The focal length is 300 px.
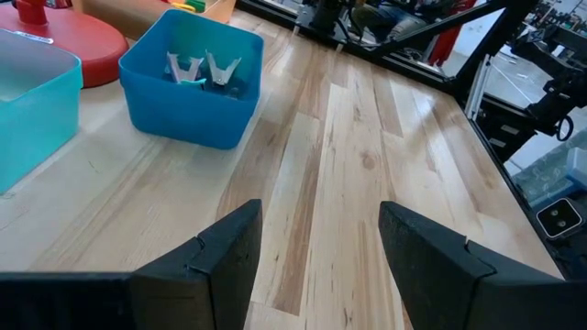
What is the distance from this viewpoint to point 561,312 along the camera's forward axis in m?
0.042

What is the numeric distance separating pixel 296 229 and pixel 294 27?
56.5 centimetres

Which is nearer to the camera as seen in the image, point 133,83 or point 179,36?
point 133,83

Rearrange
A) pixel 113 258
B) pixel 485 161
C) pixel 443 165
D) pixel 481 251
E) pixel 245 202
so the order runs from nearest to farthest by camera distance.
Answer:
pixel 481 251 → pixel 113 258 → pixel 245 202 → pixel 443 165 → pixel 485 161

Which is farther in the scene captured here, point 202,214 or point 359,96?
point 359,96

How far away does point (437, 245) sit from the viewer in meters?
0.071

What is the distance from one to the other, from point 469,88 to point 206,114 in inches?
26.62

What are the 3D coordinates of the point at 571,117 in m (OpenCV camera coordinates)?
(0.719, -0.131, 0.764)

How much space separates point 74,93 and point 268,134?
195 millimetres

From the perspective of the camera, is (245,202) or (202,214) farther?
(245,202)

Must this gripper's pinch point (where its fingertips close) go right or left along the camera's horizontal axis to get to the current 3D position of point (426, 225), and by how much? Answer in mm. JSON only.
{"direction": "right", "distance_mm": 26}

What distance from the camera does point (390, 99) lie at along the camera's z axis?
585 mm

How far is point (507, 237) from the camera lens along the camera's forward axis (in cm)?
37.3

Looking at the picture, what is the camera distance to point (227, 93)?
0.391 metres

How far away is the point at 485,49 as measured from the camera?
2.184 ft

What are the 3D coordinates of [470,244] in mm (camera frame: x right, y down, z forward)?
(42, 18, 71)

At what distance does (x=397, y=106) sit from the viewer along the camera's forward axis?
1.869 feet

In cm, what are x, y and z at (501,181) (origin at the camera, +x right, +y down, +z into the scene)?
(33.7, 2.3, 48.3)

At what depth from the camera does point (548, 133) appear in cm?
77.7

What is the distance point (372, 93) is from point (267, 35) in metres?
0.253

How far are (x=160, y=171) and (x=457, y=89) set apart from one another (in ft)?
2.380

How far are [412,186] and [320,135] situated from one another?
13.8 centimetres

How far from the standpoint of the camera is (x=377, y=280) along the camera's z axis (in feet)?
0.858

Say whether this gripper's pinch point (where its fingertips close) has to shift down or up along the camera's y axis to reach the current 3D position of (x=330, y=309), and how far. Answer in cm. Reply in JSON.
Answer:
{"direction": "down", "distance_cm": 9.0}

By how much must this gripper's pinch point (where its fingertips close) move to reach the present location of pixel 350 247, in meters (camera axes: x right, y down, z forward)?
(0.042, 0.056, 0.169)

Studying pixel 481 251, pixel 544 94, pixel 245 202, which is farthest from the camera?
pixel 544 94

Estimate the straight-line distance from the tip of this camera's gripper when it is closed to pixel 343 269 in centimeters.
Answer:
16.7
